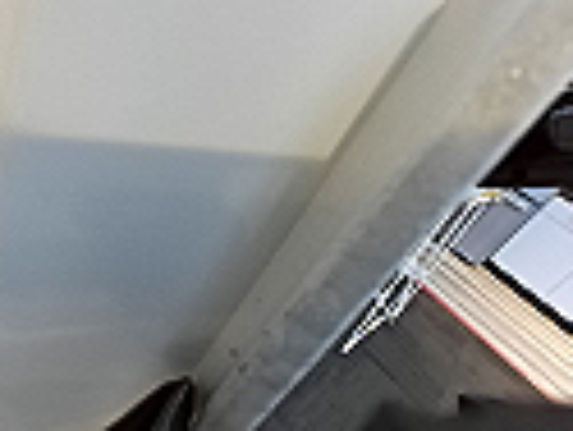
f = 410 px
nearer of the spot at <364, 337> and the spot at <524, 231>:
the spot at <364, 337>
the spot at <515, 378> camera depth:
2.25 m
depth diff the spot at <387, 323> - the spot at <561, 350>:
-0.72 m
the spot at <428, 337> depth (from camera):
2.17 m
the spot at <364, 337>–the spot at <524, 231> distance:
2.00 m
